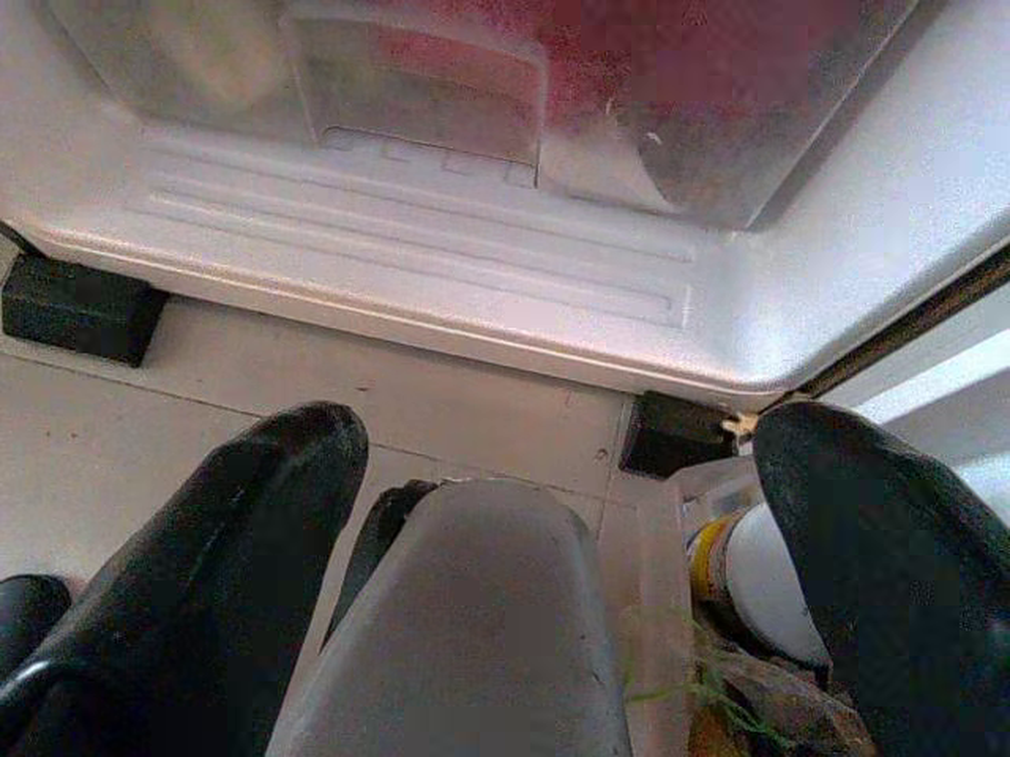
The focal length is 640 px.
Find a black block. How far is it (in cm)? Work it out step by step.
Location: (68, 306)
Endpoints: (70, 349), (90, 268)
Size in the image = √((90 - 70)² + (349 - 268)²) = 83 px
Actual size ≈ 7.0 cm
Distance = focal length · actual size / size in the image = 640 · 7.0 / 83 = 54.0 cm
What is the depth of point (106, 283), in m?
0.515
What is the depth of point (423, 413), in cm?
52.6
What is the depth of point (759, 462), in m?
0.106
